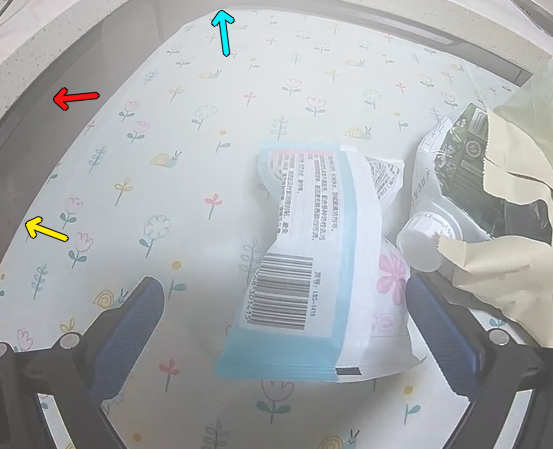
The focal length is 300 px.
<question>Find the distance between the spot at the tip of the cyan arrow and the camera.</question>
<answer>about 11.4 inches</answer>
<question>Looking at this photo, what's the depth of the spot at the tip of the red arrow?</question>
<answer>about 8.2 inches</answer>
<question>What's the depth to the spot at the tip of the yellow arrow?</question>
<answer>about 6.2 inches</answer>
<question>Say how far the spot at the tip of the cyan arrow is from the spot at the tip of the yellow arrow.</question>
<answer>about 12.2 inches</answer>
